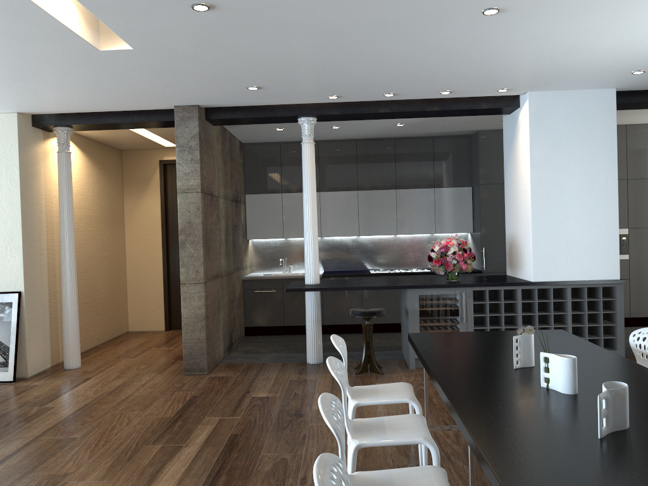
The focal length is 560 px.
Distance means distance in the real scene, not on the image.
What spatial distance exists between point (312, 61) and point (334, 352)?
3822 mm

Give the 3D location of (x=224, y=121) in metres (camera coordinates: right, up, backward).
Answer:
(-1.18, 1.44, -6.66)

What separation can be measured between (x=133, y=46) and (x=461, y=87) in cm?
324

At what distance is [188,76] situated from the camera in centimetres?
511

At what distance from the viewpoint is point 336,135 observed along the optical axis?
841cm

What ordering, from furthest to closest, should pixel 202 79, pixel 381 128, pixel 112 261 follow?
pixel 112 261 → pixel 381 128 → pixel 202 79

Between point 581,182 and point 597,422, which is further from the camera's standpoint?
point 581,182

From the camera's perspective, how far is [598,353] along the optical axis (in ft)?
11.6

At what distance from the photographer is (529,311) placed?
20.7 ft

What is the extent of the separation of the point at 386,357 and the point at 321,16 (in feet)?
14.1

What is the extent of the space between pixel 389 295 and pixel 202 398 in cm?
382

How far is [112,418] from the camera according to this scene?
15.8 feet

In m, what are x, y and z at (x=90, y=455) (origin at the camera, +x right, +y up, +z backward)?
(-1.67, -1.52, -4.02)

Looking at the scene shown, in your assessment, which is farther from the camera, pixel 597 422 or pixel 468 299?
pixel 468 299

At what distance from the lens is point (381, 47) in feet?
14.6

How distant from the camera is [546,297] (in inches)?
249

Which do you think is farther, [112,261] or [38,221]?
[112,261]

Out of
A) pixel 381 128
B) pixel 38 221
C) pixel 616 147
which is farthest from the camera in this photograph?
pixel 381 128

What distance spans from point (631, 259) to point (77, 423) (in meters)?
7.61

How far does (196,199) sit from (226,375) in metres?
1.97

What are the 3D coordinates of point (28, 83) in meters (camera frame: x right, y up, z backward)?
(-2.72, 1.47, -5.17)

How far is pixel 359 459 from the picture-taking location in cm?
379

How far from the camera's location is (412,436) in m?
2.97
